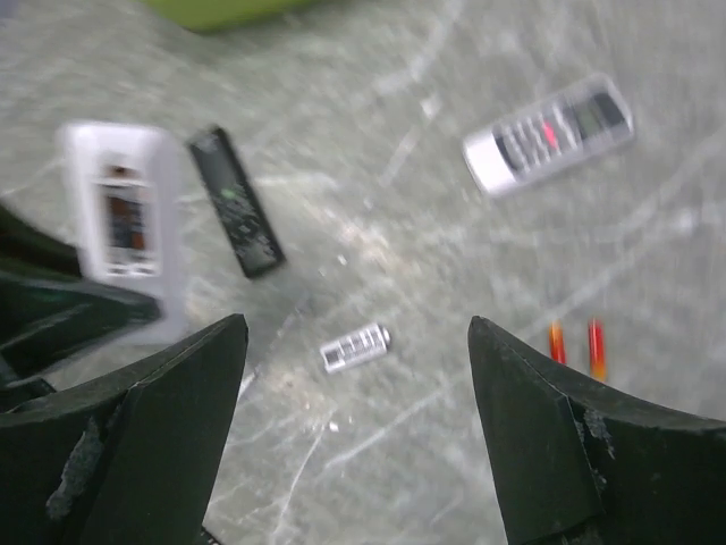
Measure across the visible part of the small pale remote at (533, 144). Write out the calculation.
True span: about 13.7 cm
Edge pixels: (473, 174), (624, 101)
Span in the image = sqrt((624 - 473)^2 + (174 - 101)^2) = 168 px
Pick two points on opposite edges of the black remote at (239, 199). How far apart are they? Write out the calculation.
True span: about 4.0 cm
Edge pixels: (216, 210), (254, 193)
Span in the image = sqrt((254 - 216)^2 + (210 - 193)^2) = 42 px
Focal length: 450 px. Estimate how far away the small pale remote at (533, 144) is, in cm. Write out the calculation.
Distance = focal length * true span / span in the image = 450 * 13.7 / 168 = 36.7 cm
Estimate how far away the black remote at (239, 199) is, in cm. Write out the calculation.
Distance = focal length * true span / span in the image = 450 * 4.0 / 42 = 42.9 cm
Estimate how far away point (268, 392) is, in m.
0.39
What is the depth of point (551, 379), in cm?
8.9
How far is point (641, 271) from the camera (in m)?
0.35
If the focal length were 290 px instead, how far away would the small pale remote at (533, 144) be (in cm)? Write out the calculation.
Distance = focal length * true span / span in the image = 290 * 13.7 / 168 = 23.6 cm
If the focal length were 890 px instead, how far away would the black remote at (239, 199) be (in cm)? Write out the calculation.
Distance = focal length * true span / span in the image = 890 * 4.0 / 42 = 84.8 cm
